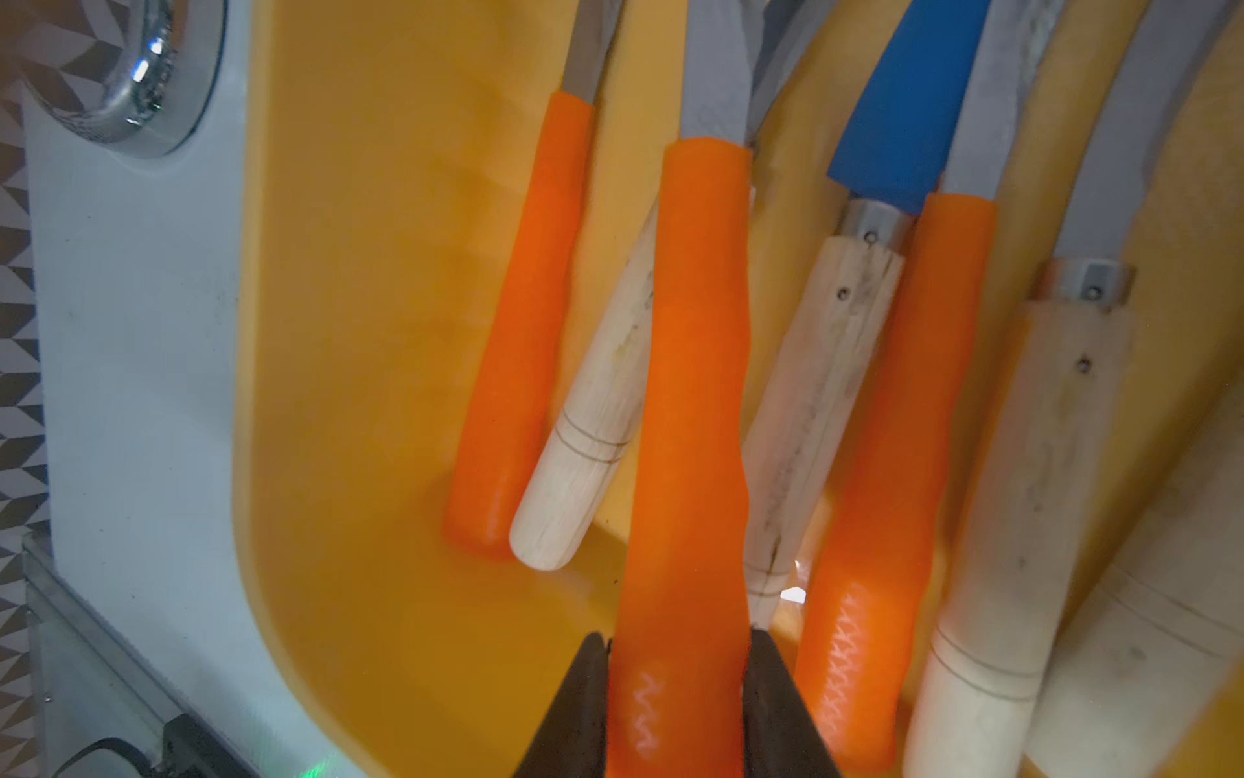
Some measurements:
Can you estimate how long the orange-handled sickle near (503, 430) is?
roughly 14.6 cm
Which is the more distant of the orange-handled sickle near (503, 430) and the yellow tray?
the orange-handled sickle
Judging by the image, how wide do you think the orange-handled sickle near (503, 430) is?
roughly 2.2 cm
